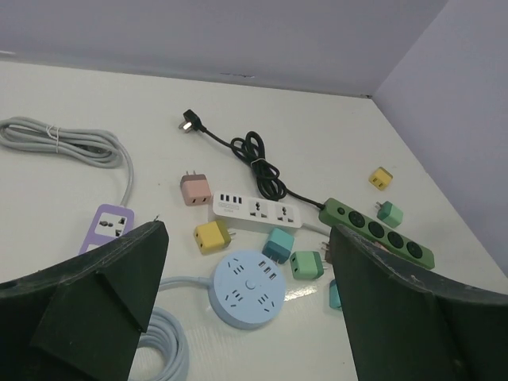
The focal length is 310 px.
Which way would a fan aimed from the green power strip near (x=336, y=213) at the white power strip near (x=244, y=212) push the air, left or right as seen by the camera?
Answer:
left
To drag the teal plug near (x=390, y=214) away from the white power strip near (x=244, y=212), should I pull it rightward in the picture?
Answer:
yes
Could the gripper sweep through the whole left half of the photo and hit the teal plug?
Answer:
no
With the gripper at the image centre, which of its sides is more likely to bump the green power strip near (x=336, y=213), left or right?
Answer:
right
